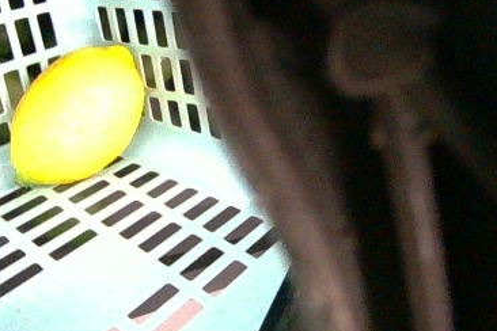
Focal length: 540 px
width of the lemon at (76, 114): 7 centimetres.
